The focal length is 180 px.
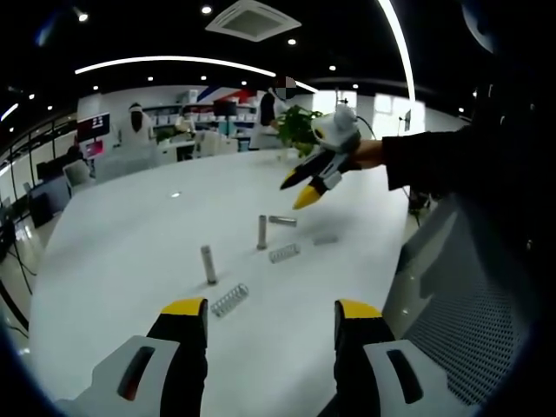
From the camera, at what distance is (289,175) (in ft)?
1.266

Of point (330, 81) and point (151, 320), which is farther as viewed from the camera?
point (330, 81)

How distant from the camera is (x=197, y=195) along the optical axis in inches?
20.39

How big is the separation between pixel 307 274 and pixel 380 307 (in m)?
0.119

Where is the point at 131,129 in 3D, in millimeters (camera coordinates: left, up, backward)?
(1569, 926, -1372)

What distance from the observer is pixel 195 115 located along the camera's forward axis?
4.064m

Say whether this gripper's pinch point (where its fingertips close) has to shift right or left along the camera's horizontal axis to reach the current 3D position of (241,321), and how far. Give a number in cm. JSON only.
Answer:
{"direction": "left", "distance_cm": 4.2}

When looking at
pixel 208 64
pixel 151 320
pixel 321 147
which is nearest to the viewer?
pixel 151 320

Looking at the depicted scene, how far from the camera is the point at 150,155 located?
992mm

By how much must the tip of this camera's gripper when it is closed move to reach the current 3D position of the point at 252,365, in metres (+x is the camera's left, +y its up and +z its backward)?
(0.026, -0.086, -0.017)

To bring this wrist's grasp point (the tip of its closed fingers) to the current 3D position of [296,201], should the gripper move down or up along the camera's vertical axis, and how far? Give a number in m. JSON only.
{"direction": "up", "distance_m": 0.081}

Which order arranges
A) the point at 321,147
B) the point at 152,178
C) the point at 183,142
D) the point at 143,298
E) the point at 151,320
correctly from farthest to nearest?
the point at 183,142 → the point at 152,178 → the point at 321,147 → the point at 143,298 → the point at 151,320

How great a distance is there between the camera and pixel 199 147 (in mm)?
2684

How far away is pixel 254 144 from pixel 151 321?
1656mm

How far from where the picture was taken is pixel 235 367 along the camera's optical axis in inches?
5.06

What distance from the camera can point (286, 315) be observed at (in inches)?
7.53

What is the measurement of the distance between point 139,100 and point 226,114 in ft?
8.192

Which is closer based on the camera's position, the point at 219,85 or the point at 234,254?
the point at 234,254

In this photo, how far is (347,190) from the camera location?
2.076 ft

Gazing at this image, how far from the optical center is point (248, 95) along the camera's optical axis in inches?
181.70

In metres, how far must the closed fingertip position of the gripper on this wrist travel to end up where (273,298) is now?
0.109

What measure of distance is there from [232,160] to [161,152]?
207.0cm

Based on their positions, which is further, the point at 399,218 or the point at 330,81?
the point at 330,81

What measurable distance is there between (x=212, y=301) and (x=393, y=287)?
0.279 meters

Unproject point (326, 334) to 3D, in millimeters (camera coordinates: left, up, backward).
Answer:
(-55, -131, -167)

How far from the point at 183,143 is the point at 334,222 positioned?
9.912ft

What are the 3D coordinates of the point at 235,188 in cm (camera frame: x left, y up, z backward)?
(13.0, 8.5, -58.0)
